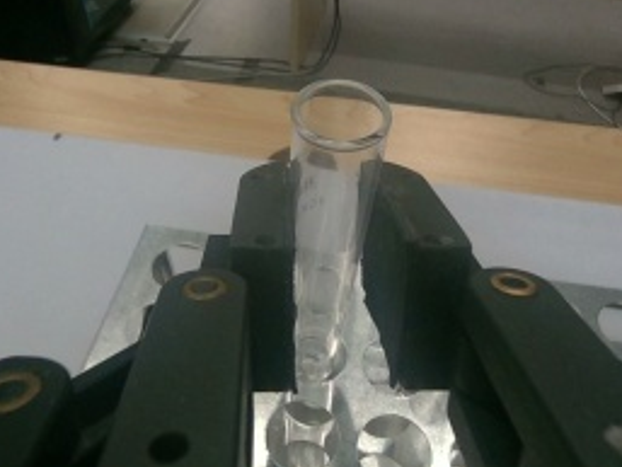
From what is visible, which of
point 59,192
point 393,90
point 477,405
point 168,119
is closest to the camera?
point 477,405

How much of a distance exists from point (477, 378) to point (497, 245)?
21.4cm

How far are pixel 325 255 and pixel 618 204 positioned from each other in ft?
0.99

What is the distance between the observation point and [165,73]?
1.56 meters

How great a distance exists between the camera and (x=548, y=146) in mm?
365

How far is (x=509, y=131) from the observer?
374mm

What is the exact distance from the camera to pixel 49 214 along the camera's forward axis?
0.913 ft

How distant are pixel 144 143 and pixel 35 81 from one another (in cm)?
12.3

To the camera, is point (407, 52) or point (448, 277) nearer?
point (448, 277)

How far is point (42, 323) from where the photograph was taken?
0.772 feet

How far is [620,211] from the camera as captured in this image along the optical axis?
0.30 metres

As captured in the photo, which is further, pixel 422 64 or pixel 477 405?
pixel 422 64

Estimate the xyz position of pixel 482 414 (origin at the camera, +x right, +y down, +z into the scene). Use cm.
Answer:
(2.4, 2.5, 7.6)

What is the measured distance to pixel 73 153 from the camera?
0.31 metres

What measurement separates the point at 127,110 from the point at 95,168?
0.288 feet

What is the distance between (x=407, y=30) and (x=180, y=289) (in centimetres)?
190.6

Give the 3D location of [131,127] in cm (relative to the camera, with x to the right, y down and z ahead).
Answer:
(-12.6, -7.5, 36.2)

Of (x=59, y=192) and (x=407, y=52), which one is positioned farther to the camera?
(x=407, y=52)

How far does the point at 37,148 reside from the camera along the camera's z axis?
0.31 metres

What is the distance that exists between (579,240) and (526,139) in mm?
111

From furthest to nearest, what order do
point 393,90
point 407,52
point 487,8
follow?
point 487,8 > point 407,52 > point 393,90

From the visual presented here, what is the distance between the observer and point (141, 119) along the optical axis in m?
0.37

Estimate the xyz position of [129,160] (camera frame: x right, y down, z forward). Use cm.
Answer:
(-10.8, -4.3, 30.8)
